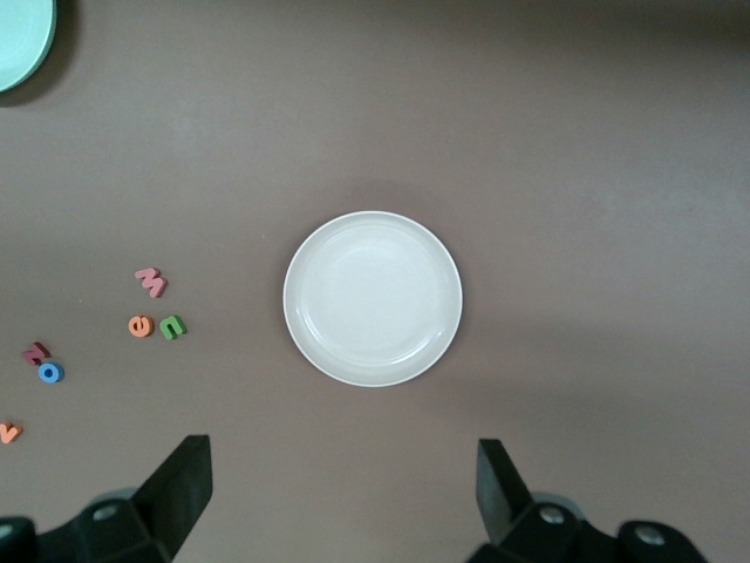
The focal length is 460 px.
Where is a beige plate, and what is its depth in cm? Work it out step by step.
Pixel: (373, 298)
Endpoints: (283, 299), (462, 299)
Apparent span = 462 - 283 = 179 px
True span ~ 19.8 cm
Distance = focal length * true span / apparent span = 460 * 19.8 / 179 = 50.9 cm
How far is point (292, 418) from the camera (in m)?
0.55
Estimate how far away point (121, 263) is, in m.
0.53
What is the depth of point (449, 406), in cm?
53.9
